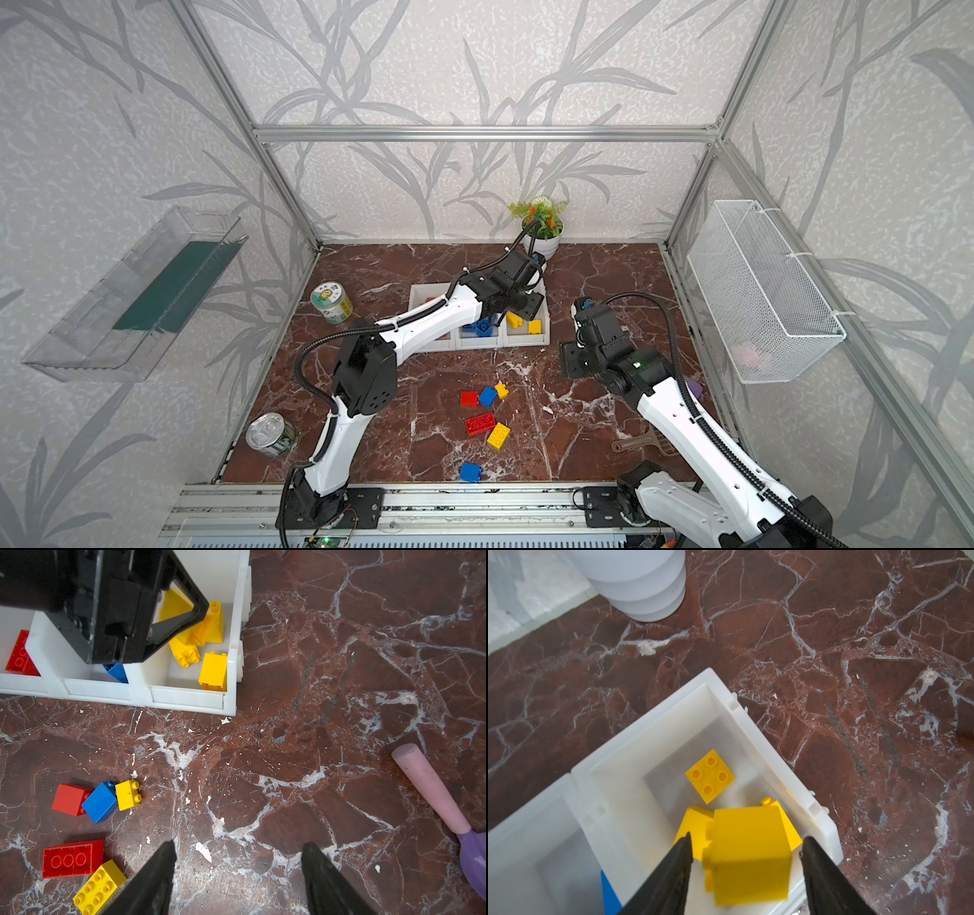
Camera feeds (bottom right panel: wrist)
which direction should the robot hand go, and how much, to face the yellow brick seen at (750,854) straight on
right 0.002m, down 0.002m
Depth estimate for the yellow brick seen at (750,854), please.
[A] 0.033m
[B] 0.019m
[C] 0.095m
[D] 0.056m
[C]
